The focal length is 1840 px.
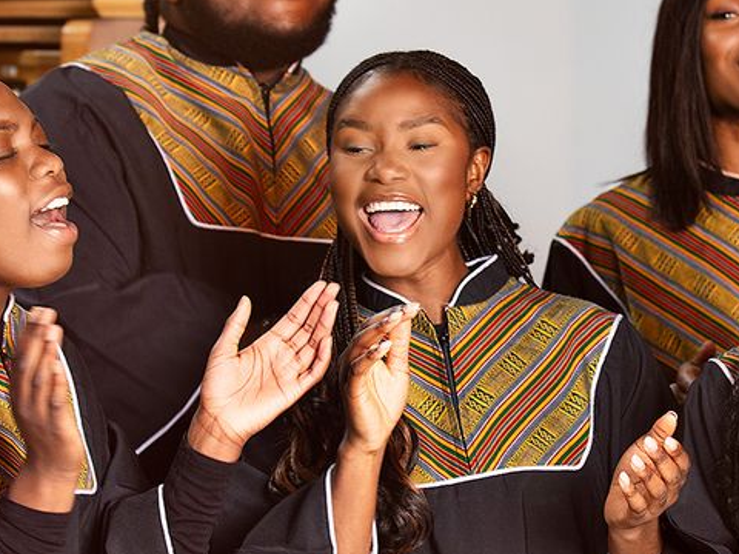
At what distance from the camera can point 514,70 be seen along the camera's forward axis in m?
4.93

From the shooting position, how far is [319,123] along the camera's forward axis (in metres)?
3.56

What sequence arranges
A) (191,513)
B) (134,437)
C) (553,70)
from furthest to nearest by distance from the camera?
1. (553,70)
2. (134,437)
3. (191,513)

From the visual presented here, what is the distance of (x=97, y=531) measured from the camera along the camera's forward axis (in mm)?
2665

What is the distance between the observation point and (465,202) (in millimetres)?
2843

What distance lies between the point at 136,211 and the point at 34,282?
67 centimetres

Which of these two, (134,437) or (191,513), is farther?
(134,437)

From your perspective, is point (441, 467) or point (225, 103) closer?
point (441, 467)

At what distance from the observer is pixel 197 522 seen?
2.58 meters

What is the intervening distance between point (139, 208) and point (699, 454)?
122 cm

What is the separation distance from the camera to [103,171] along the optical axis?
335 centimetres

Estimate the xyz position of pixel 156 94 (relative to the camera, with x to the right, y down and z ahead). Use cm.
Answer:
(-39, -33, 344)

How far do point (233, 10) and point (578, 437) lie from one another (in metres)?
1.20

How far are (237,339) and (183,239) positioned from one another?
847 millimetres

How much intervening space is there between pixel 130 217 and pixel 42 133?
577mm

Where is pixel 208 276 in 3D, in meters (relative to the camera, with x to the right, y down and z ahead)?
(-0.29, 0.00, 3.39)

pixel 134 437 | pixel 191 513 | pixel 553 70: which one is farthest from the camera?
pixel 553 70

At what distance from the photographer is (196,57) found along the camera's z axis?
354 centimetres

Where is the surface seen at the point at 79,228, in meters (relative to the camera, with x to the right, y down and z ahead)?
(-0.50, -0.08, 3.31)

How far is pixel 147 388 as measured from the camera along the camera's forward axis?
10.5ft

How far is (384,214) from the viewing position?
274 centimetres

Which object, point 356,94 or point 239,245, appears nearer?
point 356,94

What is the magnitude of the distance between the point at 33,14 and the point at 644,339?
7.69ft
